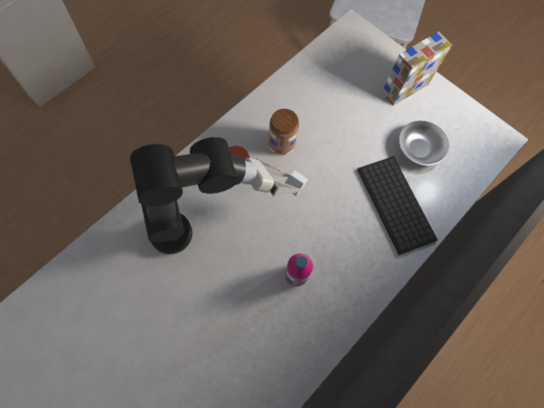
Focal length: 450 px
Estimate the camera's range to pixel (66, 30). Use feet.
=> 7.6 ft
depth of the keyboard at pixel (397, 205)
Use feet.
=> 4.6 ft
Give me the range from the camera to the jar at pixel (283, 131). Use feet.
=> 4.3 ft
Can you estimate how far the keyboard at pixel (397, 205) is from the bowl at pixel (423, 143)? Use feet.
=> 0.8 ft
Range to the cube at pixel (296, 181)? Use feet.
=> 4.0 ft
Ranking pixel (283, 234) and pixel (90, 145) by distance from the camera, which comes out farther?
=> pixel (90, 145)
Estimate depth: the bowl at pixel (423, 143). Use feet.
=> 4.9 ft
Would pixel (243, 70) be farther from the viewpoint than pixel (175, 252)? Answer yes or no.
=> yes
